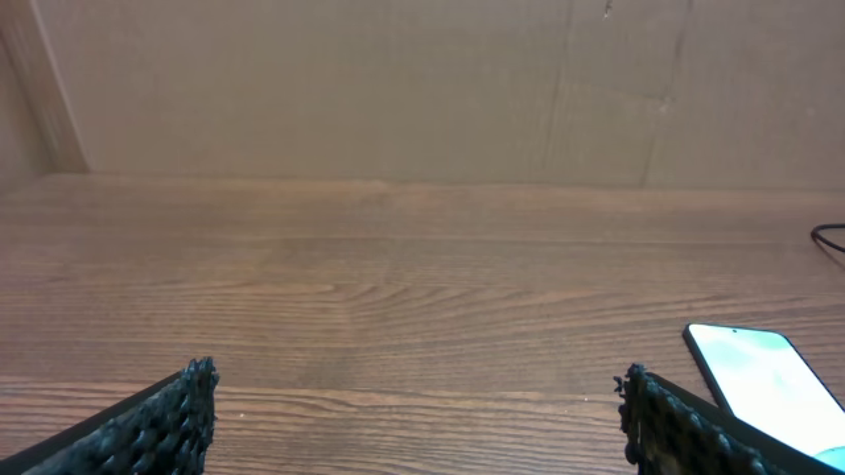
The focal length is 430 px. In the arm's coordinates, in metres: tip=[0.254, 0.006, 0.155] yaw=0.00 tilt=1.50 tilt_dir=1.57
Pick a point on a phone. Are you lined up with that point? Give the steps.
Phone: pixel (763, 383)
Spot straight below the gripper: below the picture
Error right in the picture ≈ 0.246 m
Error up in the picture ≈ 0.144 m
Picture right, in the arm's axes = (cos(yaw), sin(yaw)) = (cos(0.00), sin(0.00)) = (1.000, 0.000)
Picture up, in the arm's axes = (-sin(yaw), cos(yaw)) = (0.000, 1.000)
Move = error right × picture right + error up × picture up = 0.246 × (1.000, 0.000) + 0.144 × (0.000, 1.000) = (0.246, 0.144) m
Target = tip + move = (0.254, 0.006) + (0.246, 0.144) = (0.500, 0.150) m
Length of the move = √(0.246² + 0.144²) = 0.285 m
Lined up (within 0.02 m)? 0.285 ≥ 0.02, so no
